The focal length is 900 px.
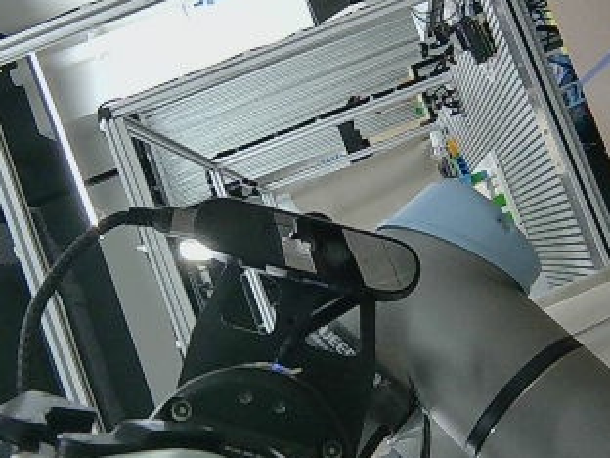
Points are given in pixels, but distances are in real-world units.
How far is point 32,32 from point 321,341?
51.83 inches

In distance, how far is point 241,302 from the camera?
0.362 meters

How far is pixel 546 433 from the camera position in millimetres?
400

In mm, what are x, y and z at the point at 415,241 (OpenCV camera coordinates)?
(57, 7, 466)

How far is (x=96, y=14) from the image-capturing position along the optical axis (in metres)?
1.519

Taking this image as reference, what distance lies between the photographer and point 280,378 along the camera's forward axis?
33.0cm

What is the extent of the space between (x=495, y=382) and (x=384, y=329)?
0.062 metres

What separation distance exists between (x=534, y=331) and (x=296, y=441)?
0.161 m

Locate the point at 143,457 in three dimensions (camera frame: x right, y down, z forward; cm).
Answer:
(-3.9, 5.6, 22.4)

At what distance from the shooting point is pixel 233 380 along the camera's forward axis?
325mm

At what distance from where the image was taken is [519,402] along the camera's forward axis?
0.410 metres

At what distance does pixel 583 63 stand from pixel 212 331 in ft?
3.663

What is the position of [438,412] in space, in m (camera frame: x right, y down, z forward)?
(0.065, 0.089, 0.439)

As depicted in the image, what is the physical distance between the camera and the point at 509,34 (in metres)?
2.048

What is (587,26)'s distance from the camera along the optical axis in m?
1.247

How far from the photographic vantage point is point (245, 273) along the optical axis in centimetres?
37.0

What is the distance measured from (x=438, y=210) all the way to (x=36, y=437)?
0.271 metres
